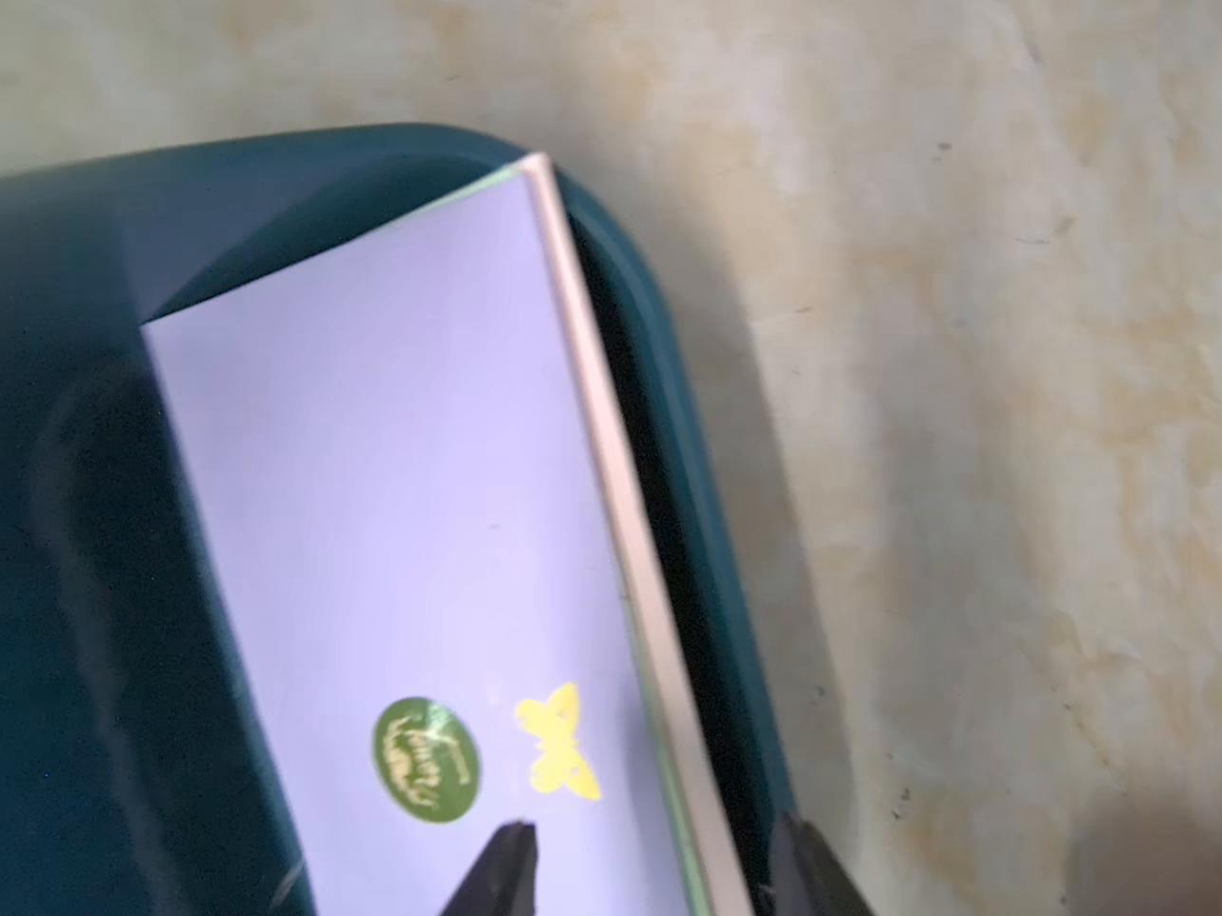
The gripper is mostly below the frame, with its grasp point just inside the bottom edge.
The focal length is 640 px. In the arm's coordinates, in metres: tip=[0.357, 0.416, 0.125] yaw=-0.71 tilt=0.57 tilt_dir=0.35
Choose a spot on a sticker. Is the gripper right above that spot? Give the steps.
Sticker: pixel (428, 757)
Spot straight below the gripper: (587, 772)
Error right in the picture ~ -0.031 m
Error up in the picture ~ -0.004 m
Picture right, in the arm's axes = (cos(yaw), sin(yaw)) = (cos(-0.71), sin(-0.71)) = (0.758, -0.652)
Picture up, in the arm's axes = (-sin(yaw), cos(yaw)) = (0.652, 0.758)
Move = error right * picture right + error up * picture up = -0.031 * (0.758, -0.652) + (-0.004) * (0.652, 0.758) = (-0.026, 0.017) m
Target = tip + move = (0.357, 0.416) + (-0.026, 0.017) = (0.331, 0.433) m
Distance to move = sqrt((-0.026)**2 + 0.017**2) = 0.031 m
Lined up (within 0.02 m)? 0.031 >= 0.02, so no
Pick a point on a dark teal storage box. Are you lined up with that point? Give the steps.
Dark teal storage box: pixel (47, 852)
Spot straight below the gripper: (587, 772)
Error right in the picture ~ -0.105 m
Error up in the picture ~ -0.018 m
Picture right, in the arm's axes = (cos(yaw), sin(yaw)) = (cos(-0.71), sin(-0.71)) = (0.758, -0.652)
Picture up, in the arm's axes = (-sin(yaw), cos(yaw)) = (0.652, 0.758)
Move = error right * picture right + error up * picture up = -0.105 * (0.758, -0.652) + (-0.018) * (0.652, 0.758) = (-0.091, 0.055) m
Target = tip + move = (0.357, 0.416) + (-0.091, 0.055) = (0.266, 0.471) m
Distance to move = sqrt((-0.091)**2 + 0.055**2) = 0.106 m
Lined up (within 0.02 m)? 0.106 >= 0.02, so no
